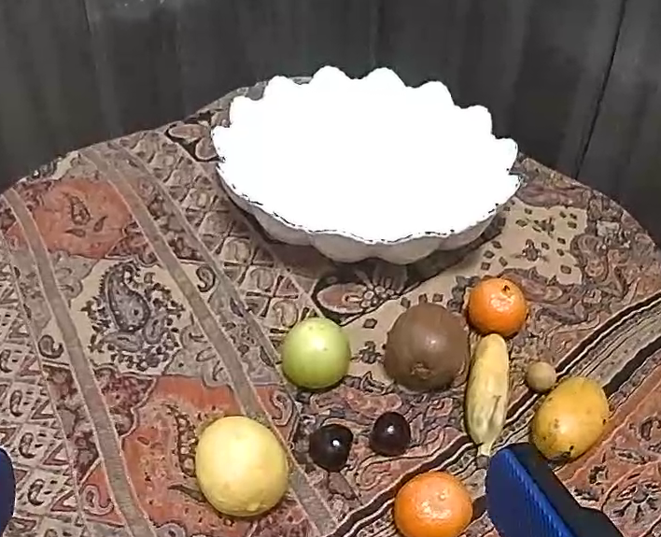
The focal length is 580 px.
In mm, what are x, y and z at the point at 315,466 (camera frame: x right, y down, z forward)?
(-8, 126, 352)

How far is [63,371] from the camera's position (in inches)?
15.18

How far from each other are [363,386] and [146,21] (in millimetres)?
492

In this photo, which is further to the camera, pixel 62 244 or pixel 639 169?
pixel 639 169

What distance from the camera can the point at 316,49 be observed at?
0.803 meters

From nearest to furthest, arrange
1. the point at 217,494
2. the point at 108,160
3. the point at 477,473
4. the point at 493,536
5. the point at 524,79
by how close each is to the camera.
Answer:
the point at 217,494
the point at 493,536
the point at 477,473
the point at 108,160
the point at 524,79

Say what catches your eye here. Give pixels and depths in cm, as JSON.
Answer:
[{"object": "green apple", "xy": [316, 353], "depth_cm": 38.1}, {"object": "brown round fruit", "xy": [425, 346], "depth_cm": 38.0}, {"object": "banana", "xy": [486, 393], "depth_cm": 37.7}, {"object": "patterned cloth", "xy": [105, 320], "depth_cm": 42.5}, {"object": "yellow lemon", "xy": [240, 465], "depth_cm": 30.3}, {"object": "mango", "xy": [569, 418], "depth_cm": 35.4}]

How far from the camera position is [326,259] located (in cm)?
49.8

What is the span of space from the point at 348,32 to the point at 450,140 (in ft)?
1.101

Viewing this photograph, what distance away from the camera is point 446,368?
1.249 ft

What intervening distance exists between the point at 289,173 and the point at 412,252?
0.180 meters

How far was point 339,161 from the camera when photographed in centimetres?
59.5

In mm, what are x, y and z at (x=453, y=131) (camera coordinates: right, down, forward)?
(131, -143, 585)

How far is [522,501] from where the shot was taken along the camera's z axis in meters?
0.098

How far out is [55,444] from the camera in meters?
0.343

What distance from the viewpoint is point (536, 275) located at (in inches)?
19.61

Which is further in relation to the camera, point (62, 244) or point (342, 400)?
point (62, 244)

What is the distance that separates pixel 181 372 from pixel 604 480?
313 millimetres
